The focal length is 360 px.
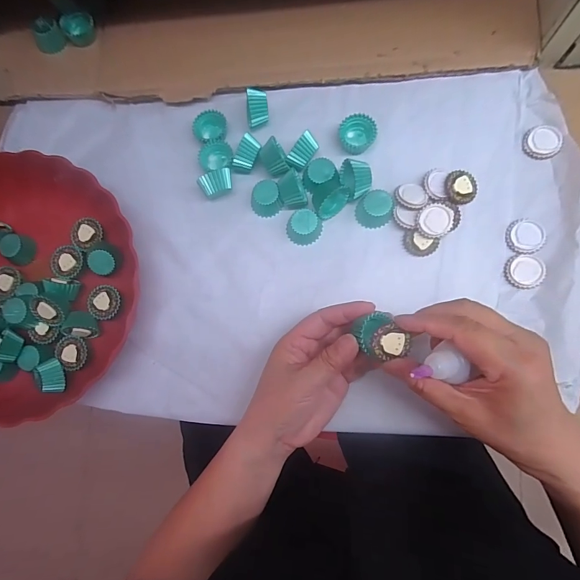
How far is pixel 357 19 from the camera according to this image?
0.382m

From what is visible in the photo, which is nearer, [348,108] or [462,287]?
[462,287]

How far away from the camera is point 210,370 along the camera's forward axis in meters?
0.324

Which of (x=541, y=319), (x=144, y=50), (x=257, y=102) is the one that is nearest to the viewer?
(x=541, y=319)

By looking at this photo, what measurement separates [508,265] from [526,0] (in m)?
0.237

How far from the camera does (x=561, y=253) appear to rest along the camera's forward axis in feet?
1.028

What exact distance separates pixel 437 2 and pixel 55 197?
0.405m

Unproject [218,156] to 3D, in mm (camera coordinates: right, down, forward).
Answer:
(-72, -128, 357)

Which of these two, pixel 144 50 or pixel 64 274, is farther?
pixel 144 50

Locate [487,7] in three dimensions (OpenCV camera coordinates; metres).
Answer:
(0.171, -0.248, 0.364)

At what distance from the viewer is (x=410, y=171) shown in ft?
1.144

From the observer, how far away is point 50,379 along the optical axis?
29.9cm

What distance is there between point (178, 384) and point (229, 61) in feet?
1.056

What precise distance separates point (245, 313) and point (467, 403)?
0.186 metres

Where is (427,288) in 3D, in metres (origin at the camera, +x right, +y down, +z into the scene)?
(0.115, 0.000, 0.325)

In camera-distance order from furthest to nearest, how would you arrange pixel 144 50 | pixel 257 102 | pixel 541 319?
pixel 144 50
pixel 257 102
pixel 541 319

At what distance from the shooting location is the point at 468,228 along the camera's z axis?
12.99 inches

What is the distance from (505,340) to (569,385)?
126mm

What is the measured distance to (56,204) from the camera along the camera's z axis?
354mm

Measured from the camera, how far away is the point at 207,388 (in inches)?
12.67

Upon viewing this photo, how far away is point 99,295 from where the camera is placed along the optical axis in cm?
32.0

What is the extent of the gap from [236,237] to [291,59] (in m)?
0.187

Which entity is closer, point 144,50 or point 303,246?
point 303,246
